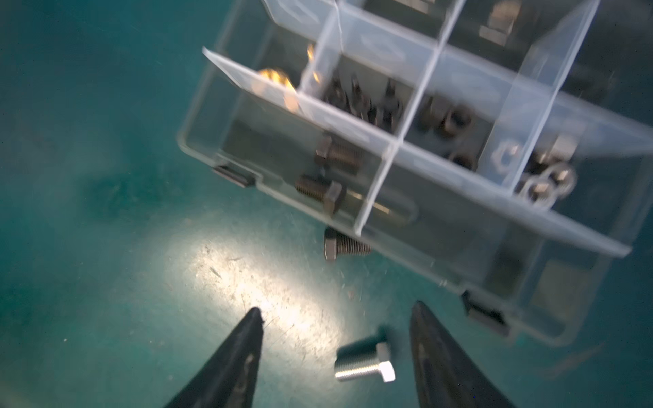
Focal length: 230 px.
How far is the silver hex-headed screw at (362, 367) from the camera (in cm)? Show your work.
True size ~ 4.8 cm
Endpoints: (334, 374), (390, 361)
Apparent size = sqrt((390 - 334)**2 + (374 - 361)**2) = 57 px
Depth = focal length * true size / apparent size = 230 * 4.8 / 57 = 19.4 cm
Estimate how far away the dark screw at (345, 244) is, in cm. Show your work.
True size ~ 3.3 cm
Endpoints: (323, 244), (364, 244)
Apparent size = 364 - 323 = 41 px
Depth = focal length * true size / apparent size = 230 * 3.3 / 41 = 18.5 cm
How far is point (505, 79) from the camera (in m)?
0.146
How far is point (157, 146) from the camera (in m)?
0.224
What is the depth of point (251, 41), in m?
0.216
